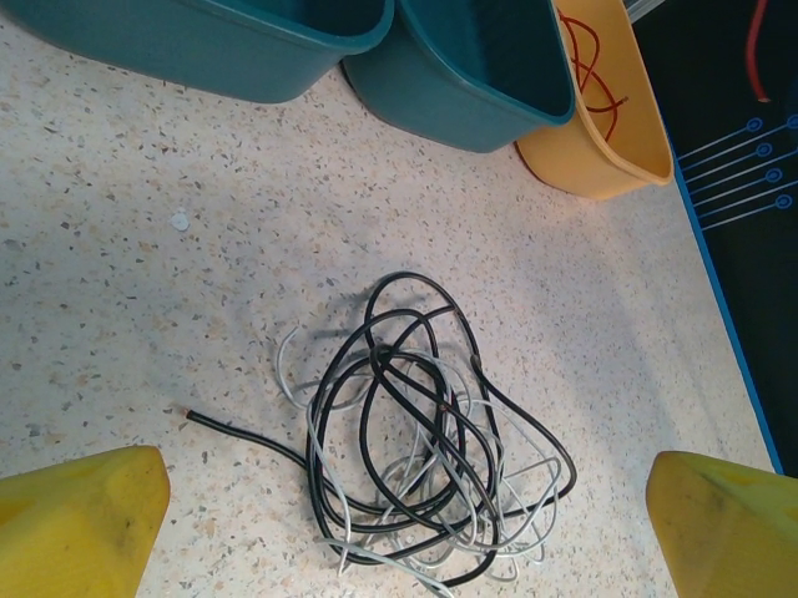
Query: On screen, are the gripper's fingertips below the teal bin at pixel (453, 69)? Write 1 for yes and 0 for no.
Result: 1
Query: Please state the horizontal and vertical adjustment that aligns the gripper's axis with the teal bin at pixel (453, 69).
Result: right: 2.2 cm; up: 6.5 cm
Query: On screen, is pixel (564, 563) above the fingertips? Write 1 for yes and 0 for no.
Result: 0
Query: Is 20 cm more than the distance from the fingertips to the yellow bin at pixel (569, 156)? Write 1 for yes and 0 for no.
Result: 0
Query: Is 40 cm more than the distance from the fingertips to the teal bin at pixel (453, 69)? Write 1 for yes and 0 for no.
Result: 1
